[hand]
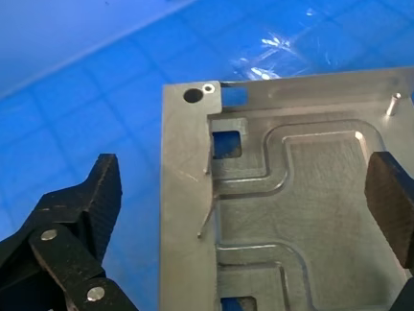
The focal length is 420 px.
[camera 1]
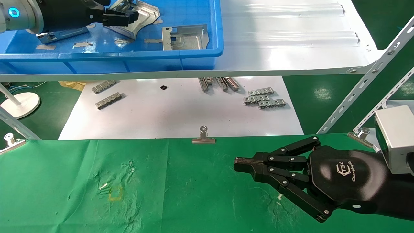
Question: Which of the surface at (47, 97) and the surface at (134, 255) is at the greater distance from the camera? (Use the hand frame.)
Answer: the surface at (47, 97)

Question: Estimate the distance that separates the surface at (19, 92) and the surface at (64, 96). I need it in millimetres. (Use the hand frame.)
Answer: 37 mm

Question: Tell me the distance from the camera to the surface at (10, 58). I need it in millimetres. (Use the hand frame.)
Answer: 288 mm

